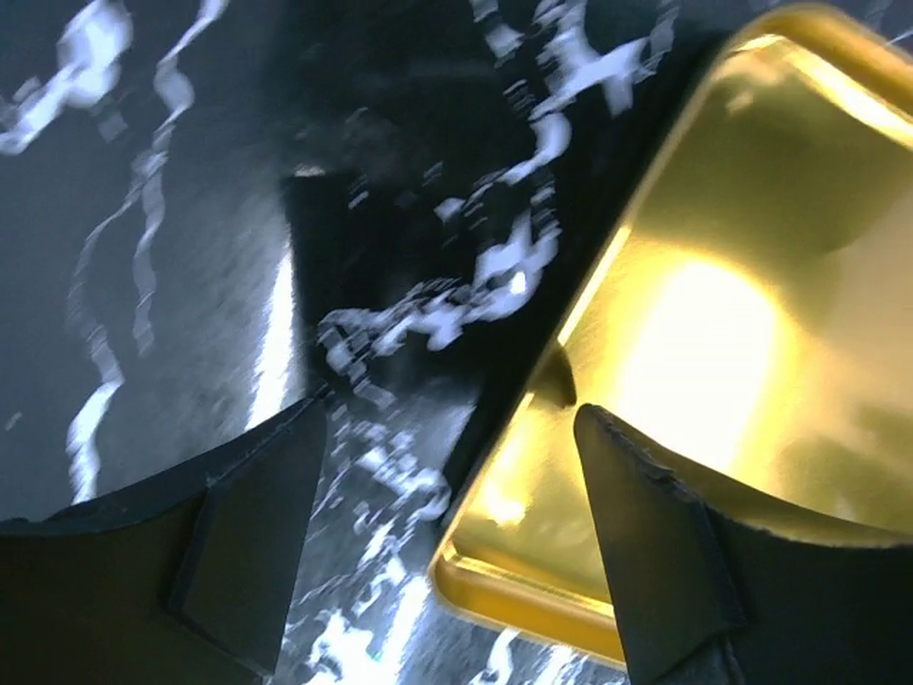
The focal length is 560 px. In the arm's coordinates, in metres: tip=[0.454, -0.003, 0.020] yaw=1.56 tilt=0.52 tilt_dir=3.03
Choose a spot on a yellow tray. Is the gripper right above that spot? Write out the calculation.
Yellow tray: pixel (739, 320)
Where the gripper would land: (450, 405)
Gap right in the image ≈ 0.079 m
Gap up in the image ≈ 0.026 m
Image right, in the arm's axes = (cos(yaw), sin(yaw)) = (cos(1.56), sin(1.56)) = (0.011, 1.000)
Image up, in the arm's axes = (-sin(yaw), cos(yaw)) = (-1.000, 0.011)
Move = gap right × image right + gap up × image up = 0.079 × (0.011, 1.000) + 0.026 × (-1.000, 0.011) = (-0.025, 0.079) m
New position = tip + move = (0.454, -0.003) + (-0.025, 0.079) = (0.429, 0.076) m
Distance to move = √((-0.025)² + 0.079²) = 0.083 m
Lined up (within 0.02 m)? 0.083 ≥ 0.02, so no
